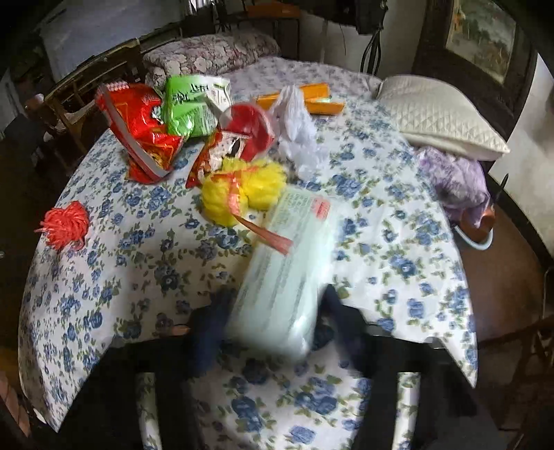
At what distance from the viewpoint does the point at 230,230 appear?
14.7 centimetres

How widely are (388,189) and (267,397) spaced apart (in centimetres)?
17.8

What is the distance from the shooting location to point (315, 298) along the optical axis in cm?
10.4

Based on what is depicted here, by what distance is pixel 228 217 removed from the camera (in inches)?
5.31

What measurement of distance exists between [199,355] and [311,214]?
9.7cm

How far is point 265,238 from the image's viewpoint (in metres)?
0.120

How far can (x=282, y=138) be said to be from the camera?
16.6 cm

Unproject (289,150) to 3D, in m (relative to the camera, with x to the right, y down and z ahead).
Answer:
(0.009, -0.070, 0.166)

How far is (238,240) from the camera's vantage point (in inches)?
5.62

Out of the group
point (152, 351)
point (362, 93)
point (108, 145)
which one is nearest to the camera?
point (152, 351)

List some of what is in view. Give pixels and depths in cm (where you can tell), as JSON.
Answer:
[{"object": "green snack bag", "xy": [194, 103], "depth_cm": 16.2}, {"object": "pale translucent plastic package", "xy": [287, 273], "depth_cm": 10.9}, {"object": "orange box", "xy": [311, 100], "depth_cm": 21.5}, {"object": "white quilted pillow", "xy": [440, 117], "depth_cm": 30.2}, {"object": "yellow plastic bag", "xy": [242, 190], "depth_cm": 13.3}, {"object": "red-orange bag", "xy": [65, 225]}]

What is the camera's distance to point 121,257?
0.448 ft

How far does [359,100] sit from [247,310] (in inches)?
13.01

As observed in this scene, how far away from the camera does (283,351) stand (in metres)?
0.093

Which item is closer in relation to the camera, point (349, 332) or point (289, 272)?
point (349, 332)

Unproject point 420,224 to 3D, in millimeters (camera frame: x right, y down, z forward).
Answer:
(115, -10, 145)

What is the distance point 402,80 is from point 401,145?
71.8cm

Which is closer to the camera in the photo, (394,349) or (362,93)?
(394,349)
